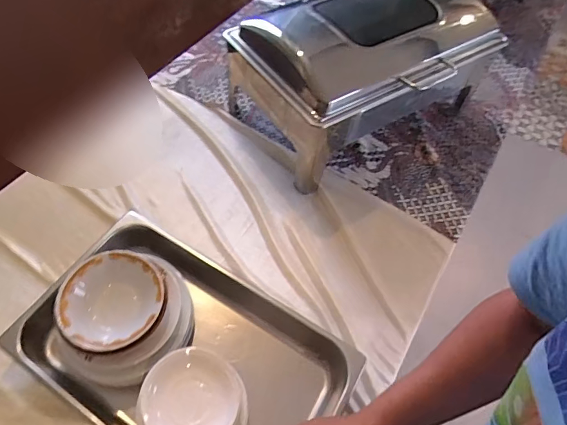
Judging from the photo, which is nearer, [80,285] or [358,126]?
[80,285]

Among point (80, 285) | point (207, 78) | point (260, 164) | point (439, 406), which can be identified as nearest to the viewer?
point (439, 406)

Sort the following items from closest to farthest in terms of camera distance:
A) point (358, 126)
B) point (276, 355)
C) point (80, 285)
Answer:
point (80, 285) < point (276, 355) < point (358, 126)

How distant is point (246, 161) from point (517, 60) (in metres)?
1.026

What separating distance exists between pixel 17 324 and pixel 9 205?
1.067 feet

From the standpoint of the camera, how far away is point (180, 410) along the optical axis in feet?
1.895

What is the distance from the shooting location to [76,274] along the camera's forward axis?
66.8 cm

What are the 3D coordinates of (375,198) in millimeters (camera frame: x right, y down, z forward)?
(213, -33, 980)

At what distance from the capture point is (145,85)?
3.466 feet

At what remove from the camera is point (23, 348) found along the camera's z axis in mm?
641

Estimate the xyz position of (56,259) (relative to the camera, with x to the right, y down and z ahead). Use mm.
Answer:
(-465, 96, 796)

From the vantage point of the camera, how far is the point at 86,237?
827 millimetres

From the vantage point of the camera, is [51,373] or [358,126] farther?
[358,126]

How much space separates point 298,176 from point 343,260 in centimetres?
22.9

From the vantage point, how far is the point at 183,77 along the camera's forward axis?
1.124 meters

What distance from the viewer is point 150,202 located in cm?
88.8

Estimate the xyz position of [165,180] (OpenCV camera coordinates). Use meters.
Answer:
(-0.278, -0.075, 0.934)

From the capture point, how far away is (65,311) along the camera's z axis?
0.634 metres

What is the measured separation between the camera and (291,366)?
742 millimetres

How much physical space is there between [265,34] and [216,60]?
1.346ft

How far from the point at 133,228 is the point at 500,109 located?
1.063m

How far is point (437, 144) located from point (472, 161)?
96 mm

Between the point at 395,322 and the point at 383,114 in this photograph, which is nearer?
the point at 395,322
